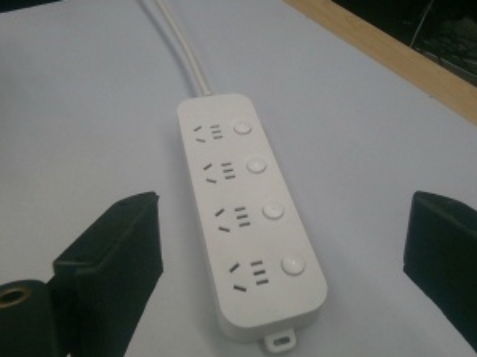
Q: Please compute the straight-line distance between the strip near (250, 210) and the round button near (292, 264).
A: 0.048 meters.
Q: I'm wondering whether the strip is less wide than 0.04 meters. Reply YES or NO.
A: NO.
